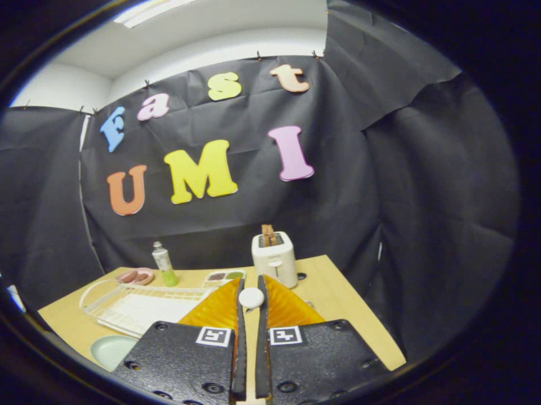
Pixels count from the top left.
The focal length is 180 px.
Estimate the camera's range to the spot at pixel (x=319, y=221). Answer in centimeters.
87.2 cm
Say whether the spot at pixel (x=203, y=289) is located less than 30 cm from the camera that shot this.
no
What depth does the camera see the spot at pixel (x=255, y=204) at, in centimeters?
84.6 cm
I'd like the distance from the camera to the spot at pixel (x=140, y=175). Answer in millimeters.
798 mm
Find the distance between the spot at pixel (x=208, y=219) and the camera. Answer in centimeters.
83.8 cm
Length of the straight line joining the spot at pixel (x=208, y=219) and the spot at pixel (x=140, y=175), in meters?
0.495 m
